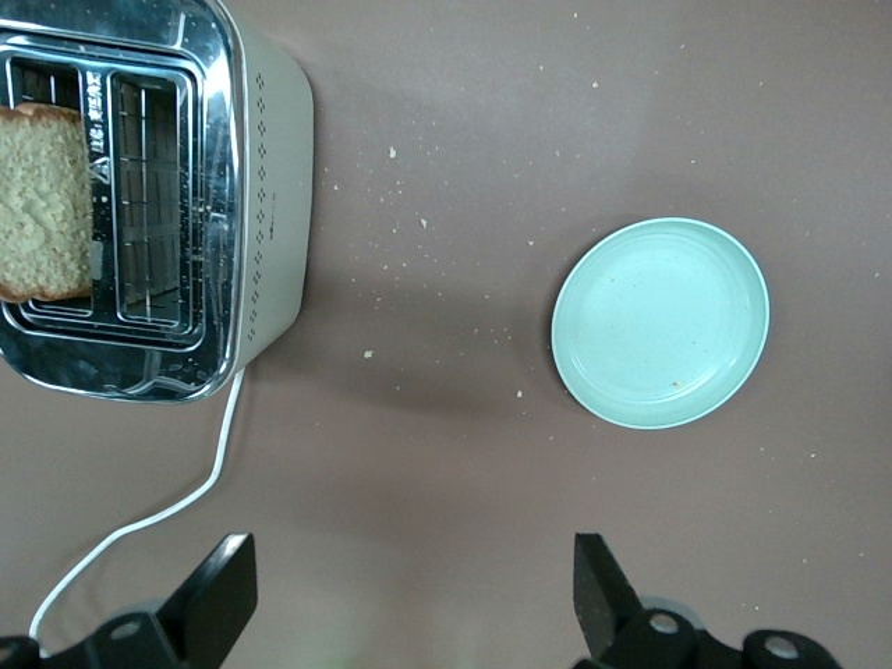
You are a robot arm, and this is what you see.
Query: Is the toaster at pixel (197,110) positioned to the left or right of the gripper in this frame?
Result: Left
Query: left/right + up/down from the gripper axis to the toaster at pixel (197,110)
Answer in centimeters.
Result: Left: 12.6 centimeters, up: 17.4 centimeters
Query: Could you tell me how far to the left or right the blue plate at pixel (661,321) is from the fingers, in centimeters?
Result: Right: 20.7 centimeters
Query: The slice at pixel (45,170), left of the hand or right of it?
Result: Left
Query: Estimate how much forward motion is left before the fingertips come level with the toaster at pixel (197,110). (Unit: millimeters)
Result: Around 140 millimeters
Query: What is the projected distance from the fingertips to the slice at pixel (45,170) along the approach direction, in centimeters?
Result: Around 14.0 centimeters
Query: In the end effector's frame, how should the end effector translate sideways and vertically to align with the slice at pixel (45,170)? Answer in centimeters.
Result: Left: 21.1 centimeters, up: 14.3 centimeters
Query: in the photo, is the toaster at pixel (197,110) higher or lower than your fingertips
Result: Higher
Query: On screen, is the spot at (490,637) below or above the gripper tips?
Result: Below
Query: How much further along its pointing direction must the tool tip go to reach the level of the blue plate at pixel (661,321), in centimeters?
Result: Around 34.7 centimeters
